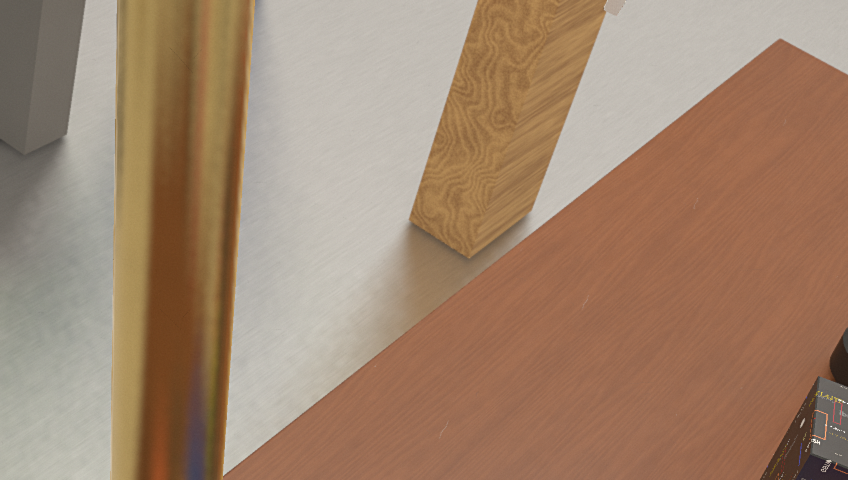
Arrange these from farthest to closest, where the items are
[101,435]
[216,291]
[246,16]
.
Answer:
[101,435], [216,291], [246,16]

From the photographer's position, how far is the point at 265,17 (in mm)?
2713

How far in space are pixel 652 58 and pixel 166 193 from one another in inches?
95.39

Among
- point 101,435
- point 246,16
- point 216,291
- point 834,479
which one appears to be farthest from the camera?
point 101,435

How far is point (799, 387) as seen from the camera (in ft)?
4.03

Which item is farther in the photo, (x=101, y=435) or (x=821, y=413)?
(x=101, y=435)

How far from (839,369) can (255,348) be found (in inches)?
38.92

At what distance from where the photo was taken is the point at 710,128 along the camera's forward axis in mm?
1509

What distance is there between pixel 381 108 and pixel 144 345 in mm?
1942

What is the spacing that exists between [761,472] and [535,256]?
0.26m

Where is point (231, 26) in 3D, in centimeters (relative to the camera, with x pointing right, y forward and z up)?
(-7.2, 58.4, 8.0)

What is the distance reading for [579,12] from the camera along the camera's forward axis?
213.9cm

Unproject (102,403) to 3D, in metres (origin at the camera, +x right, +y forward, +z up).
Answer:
(-0.395, 1.910, -0.201)

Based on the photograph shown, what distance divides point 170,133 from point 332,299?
5.176 ft

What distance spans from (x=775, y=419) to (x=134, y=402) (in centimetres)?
65.2

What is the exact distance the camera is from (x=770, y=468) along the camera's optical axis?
93.9 cm

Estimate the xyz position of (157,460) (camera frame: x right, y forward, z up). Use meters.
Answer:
(-0.119, 0.692, -0.098)

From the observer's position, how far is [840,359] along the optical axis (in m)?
1.24

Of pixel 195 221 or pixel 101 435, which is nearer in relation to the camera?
pixel 195 221

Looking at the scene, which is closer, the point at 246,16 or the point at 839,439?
the point at 246,16

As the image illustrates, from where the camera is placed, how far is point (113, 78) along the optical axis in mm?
2453

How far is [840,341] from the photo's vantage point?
4.091ft

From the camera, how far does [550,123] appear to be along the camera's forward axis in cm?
229.6
